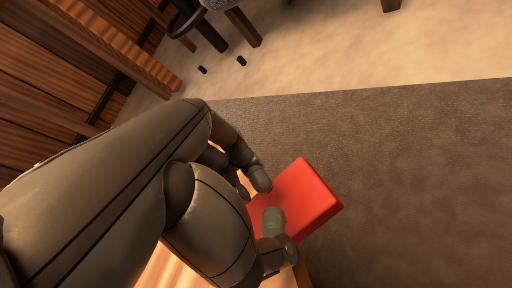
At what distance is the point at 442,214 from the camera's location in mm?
545

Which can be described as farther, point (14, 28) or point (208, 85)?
point (14, 28)

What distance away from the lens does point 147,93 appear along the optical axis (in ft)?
7.02

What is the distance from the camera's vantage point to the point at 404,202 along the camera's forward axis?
0.60 m

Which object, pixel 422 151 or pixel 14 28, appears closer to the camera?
pixel 422 151

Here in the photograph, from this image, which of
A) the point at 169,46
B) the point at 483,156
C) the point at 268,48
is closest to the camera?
the point at 483,156

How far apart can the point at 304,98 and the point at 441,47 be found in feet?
1.50

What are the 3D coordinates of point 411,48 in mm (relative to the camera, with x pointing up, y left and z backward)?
(319, -520, -785)

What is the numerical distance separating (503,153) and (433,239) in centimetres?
24.9

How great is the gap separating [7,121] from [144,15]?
5.058 feet

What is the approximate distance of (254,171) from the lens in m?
0.19

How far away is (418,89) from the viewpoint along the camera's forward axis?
2.314 feet

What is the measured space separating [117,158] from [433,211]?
689mm

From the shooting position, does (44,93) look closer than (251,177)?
No

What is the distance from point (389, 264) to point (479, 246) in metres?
0.18

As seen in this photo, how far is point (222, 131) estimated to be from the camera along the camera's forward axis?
16.6cm

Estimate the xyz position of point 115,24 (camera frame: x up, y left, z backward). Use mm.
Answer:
(1159, 1363, -2279)

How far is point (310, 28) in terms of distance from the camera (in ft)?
3.78

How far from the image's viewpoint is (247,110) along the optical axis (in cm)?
115.0

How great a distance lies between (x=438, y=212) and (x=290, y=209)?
544 mm

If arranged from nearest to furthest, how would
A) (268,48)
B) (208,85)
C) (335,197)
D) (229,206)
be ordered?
1. (229,206)
2. (335,197)
3. (268,48)
4. (208,85)

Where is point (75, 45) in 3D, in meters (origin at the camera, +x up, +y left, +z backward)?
(0.866, 1.587, -2.066)

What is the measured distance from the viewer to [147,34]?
2444 mm
